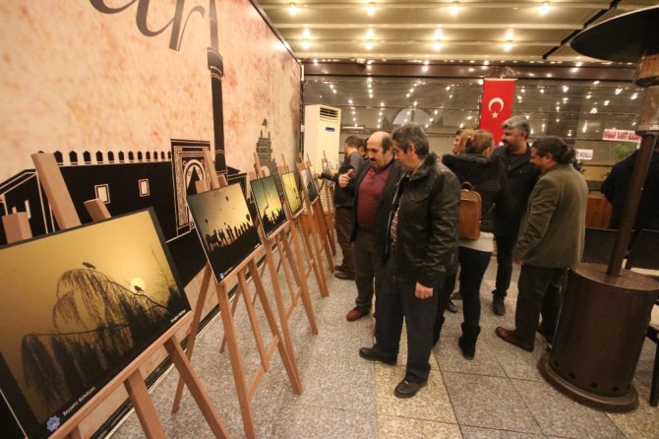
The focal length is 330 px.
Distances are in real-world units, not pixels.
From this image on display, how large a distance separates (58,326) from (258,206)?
130 centimetres

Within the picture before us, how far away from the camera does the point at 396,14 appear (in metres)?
5.31

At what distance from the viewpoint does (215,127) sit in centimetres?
278

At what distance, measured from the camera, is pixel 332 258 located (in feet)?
14.4

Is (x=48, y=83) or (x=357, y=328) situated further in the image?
(x=357, y=328)

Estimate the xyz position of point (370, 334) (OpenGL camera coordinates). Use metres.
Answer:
(0.32, -0.89, -2.57)

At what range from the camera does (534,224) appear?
2.17 metres

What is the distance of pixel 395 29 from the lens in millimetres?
5902

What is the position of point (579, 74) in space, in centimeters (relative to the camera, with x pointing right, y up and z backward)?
(439, 254, -580)

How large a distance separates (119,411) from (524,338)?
2.64 m

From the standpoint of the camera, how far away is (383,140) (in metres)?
2.39

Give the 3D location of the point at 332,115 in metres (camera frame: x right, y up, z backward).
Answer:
(0.07, 1.96, -6.25)

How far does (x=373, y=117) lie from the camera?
7062 millimetres

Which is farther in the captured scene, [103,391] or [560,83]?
[560,83]

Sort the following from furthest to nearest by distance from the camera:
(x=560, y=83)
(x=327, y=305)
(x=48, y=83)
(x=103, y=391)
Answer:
(x=560, y=83)
(x=327, y=305)
(x=48, y=83)
(x=103, y=391)

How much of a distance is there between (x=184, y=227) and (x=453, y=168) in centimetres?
193

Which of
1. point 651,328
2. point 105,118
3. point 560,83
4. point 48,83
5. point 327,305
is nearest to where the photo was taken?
point 48,83

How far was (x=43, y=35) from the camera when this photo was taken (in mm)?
1336

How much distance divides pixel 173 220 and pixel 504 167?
227 cm

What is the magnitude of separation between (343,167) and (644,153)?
96.3 inches

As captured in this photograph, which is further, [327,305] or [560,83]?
[560,83]

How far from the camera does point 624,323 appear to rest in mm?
1812

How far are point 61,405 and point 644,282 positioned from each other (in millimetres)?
2628
